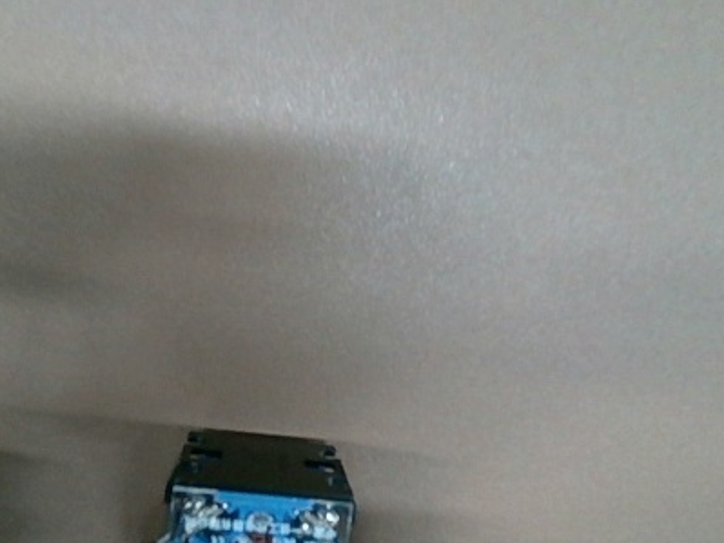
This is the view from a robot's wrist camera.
<question>Give me the depth of the spot at pixel 100,315. (in inches)</question>
<answer>5.7 in</answer>
<question>So how far away from us is the spot at pixel 601,491 in this picture in inches?</question>
<answer>6.7 in</answer>
<question>What's the depth of the spot at pixel 714,255 in this frame in inches?</question>
<answer>6.6 in</answer>
<question>Camera-to-spot at pixel 118,262 range in inches?</question>
<answer>5.6 in</answer>
<question>How far away does the spot at pixel 55,505 sit from the point where this was shot in inches?</question>
<answer>5.8 in</answer>
<question>What is the Euclidean distance between the spot at pixel 118,262 and the spot at pixel 601,491 in inches?</question>
<answer>4.9 in</answer>
<question>So is the spot at pixel 75,329 further from the camera than 10 in, would you say?</question>
<answer>nope</answer>
<question>At what distance from the camera does the spot at pixel 360,327 appear in inches?</question>
<answer>6.1 in</answer>
